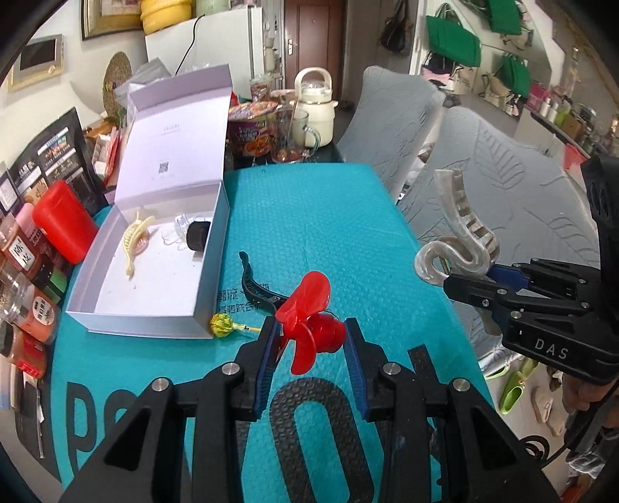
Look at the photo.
Give the depth of the spot at [455, 82] relative to the camera. Round it.
Answer: Maybe 112 cm.
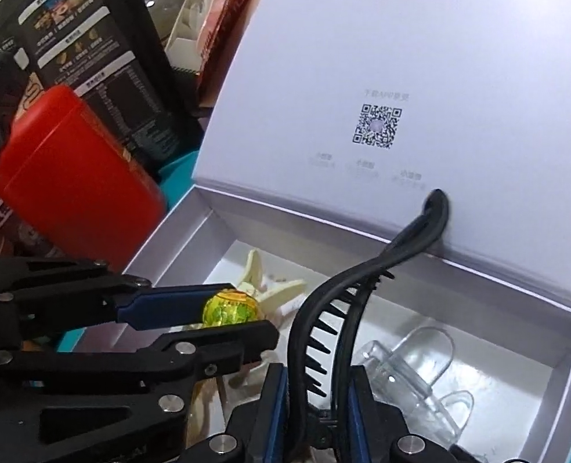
Give the depth of the spot at [211, 302] relative to the camera. Round it.
Answer: Maybe 15 cm.
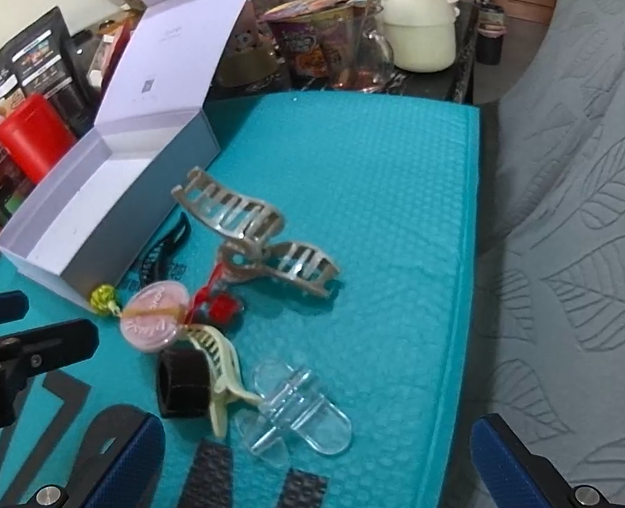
Give the depth of the spot at [298, 384] relative to the camera. Round it.
Answer: Maybe 20 cm.
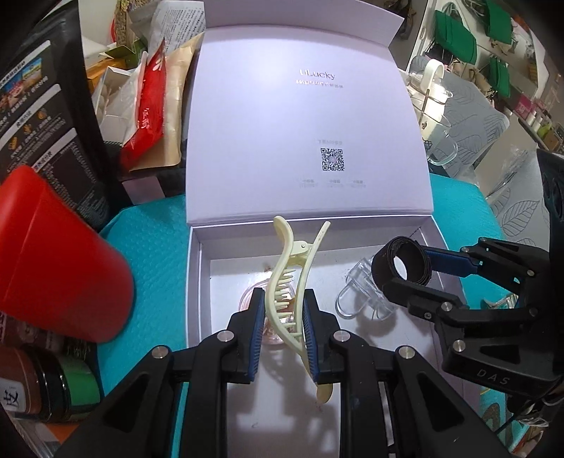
Give the depth of the spot at [398, 289] relative to the camera. Round it.
Answer: Maybe 12 cm.
